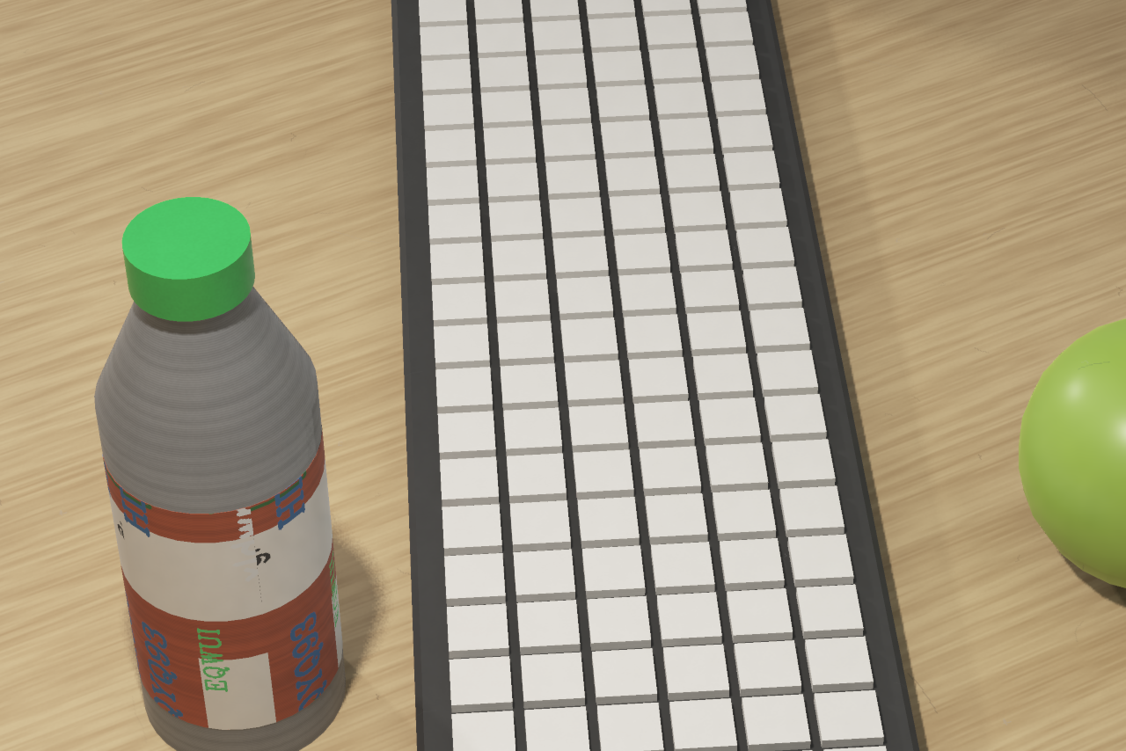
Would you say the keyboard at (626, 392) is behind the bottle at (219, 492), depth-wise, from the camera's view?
yes
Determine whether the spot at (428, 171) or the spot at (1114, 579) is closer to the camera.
the spot at (1114, 579)
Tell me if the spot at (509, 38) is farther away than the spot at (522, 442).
yes
